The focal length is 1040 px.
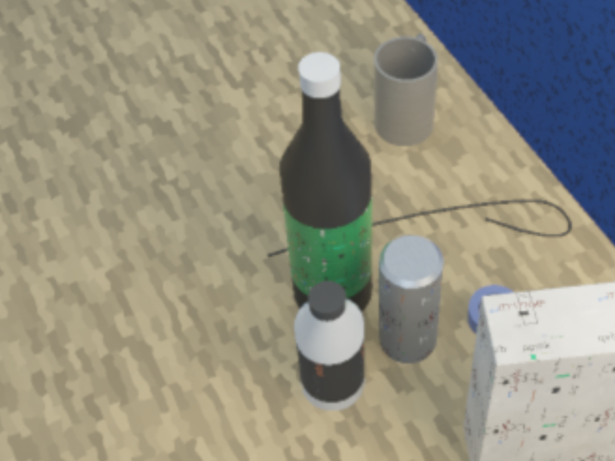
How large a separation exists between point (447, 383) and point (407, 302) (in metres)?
0.115

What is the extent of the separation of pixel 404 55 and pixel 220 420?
41.7 centimetres

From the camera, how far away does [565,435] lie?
2.666 ft

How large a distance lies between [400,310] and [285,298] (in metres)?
0.158

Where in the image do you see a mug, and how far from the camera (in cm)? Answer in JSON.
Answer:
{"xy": [400, 98], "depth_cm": 104.2}

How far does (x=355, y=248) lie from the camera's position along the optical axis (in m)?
0.894

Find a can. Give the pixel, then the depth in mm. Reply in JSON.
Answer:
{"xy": [409, 298], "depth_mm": 858}

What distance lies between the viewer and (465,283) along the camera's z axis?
997 millimetres

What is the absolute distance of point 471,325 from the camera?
0.963 metres

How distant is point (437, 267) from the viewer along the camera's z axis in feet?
2.793

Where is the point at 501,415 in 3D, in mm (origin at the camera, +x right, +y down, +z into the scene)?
(143, 136, 772)

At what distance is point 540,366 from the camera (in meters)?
0.716

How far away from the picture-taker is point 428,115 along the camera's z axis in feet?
3.532

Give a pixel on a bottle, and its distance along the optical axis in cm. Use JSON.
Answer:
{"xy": [327, 192], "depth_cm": 82.5}

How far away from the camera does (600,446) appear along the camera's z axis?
0.837 m

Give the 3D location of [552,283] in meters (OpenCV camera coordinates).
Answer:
(0.235, 0.052, 0.992)
